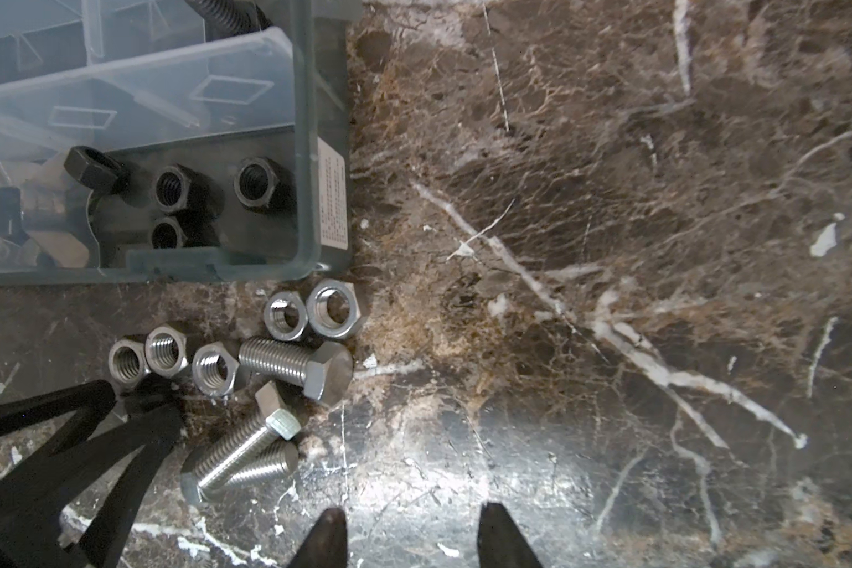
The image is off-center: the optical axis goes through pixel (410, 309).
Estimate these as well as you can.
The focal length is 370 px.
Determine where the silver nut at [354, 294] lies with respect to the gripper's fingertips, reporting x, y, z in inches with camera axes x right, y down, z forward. (-1.0, -2.3, 2.5)
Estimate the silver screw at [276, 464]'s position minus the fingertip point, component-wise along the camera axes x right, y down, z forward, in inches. (-2.4, 0.6, 3.0)
